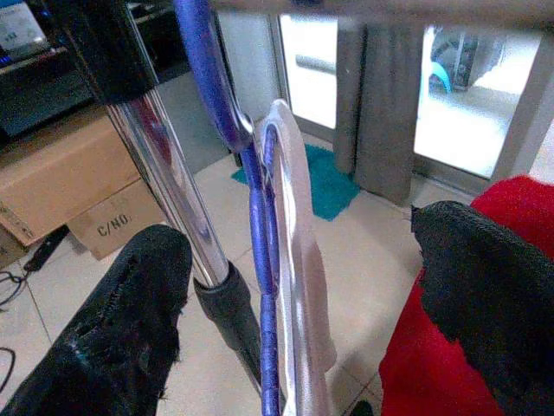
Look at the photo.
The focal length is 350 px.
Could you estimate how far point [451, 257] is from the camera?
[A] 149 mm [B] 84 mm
[B]

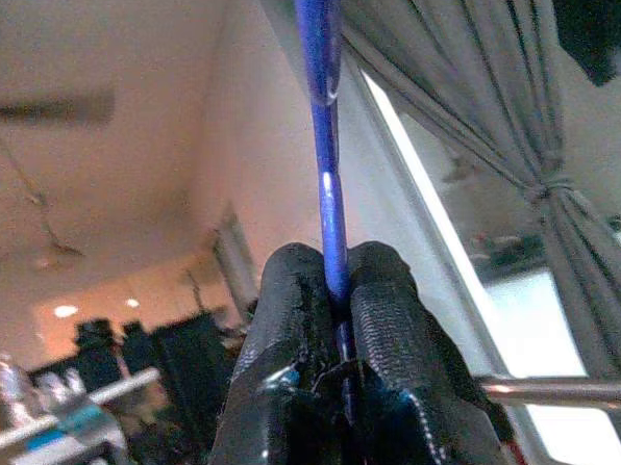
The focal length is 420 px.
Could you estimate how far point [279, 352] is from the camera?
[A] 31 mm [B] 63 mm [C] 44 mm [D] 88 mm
[B]

